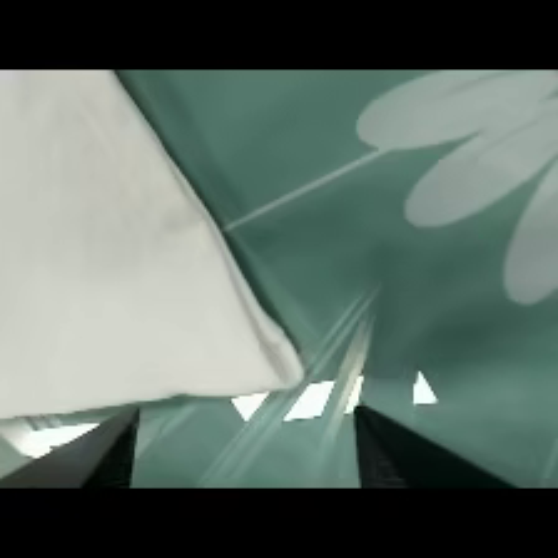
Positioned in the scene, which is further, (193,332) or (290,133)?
(193,332)

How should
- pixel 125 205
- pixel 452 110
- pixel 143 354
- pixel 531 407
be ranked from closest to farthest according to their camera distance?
1. pixel 452 110
2. pixel 531 407
3. pixel 125 205
4. pixel 143 354

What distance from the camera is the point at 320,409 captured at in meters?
0.194

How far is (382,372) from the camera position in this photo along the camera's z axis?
170 mm

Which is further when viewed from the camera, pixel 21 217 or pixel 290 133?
pixel 21 217

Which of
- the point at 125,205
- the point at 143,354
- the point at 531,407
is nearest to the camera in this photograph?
the point at 531,407

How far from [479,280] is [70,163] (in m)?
0.135

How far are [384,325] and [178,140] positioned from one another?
0.259ft

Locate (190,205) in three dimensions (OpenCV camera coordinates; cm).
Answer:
(-1.6, -3.2, 17.4)

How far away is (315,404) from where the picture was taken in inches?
7.63

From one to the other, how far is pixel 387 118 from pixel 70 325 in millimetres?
172

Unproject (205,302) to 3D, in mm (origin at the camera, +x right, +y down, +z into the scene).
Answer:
(-13, -3, 195)

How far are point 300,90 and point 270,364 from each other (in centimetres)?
9.2

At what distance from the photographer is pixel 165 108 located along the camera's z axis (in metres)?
0.161

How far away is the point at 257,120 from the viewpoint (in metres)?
0.147

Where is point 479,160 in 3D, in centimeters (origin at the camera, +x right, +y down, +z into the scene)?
(5.0, -3.2, 12.2)

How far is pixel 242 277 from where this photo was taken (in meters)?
0.180

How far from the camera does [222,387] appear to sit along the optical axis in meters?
0.214

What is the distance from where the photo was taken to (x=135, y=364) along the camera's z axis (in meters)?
0.241

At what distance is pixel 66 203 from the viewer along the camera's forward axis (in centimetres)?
20.7

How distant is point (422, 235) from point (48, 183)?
13.4 cm

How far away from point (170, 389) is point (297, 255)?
98 millimetres

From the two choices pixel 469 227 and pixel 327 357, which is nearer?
pixel 469 227
